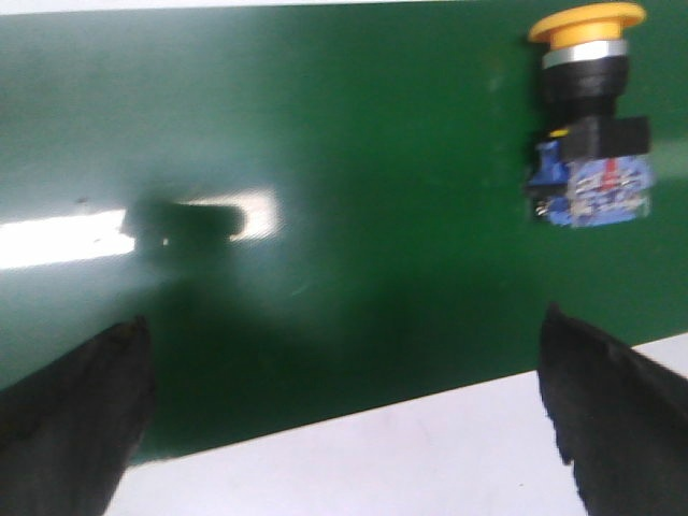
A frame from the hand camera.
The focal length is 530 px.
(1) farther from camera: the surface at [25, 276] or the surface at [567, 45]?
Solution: the surface at [567, 45]
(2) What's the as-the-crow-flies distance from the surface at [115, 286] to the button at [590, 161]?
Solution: about 166 millimetres
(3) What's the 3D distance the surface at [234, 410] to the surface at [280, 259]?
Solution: about 53 millimetres
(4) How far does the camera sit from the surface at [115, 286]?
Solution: about 169 millimetres
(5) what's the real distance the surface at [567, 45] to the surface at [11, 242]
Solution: about 194 millimetres
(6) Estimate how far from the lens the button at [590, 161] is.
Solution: about 189 millimetres
